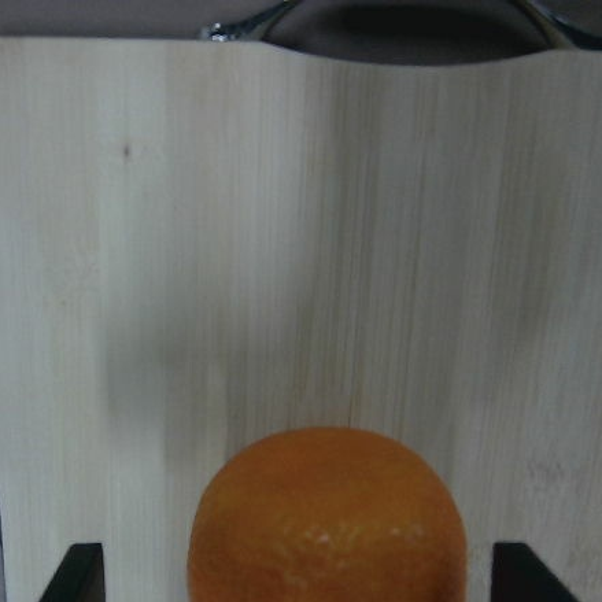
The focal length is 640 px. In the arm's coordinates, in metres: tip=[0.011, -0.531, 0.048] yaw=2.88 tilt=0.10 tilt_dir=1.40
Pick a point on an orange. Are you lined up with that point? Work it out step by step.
Orange: pixel (327, 551)
Where the gripper would land: (292, 559)
Offset right in the image ≈ 0.007 m
Offset up in the image ≈ 0.013 m
Image right, in the arm's axes = (cos(yaw), sin(yaw)) = (cos(2.88), sin(2.88)) = (-0.966, 0.259)
Image up, in the arm's axes = (-sin(yaw), cos(yaw)) = (-0.259, -0.966)
Move = offset right × image right + offset up × image up = 0.007 × (-0.966, 0.259) + 0.013 × (-0.259, -0.966) = (-0.010, -0.011) m
Target = tip + move = (0.011, -0.531) + (-0.010, -0.011) = (0.001, -0.542) m
Length of the move = √((-0.010)² + (-0.011)²) = 0.015 m
Lined up (within 0.02 m)? 0.015 < 0.02, so yes
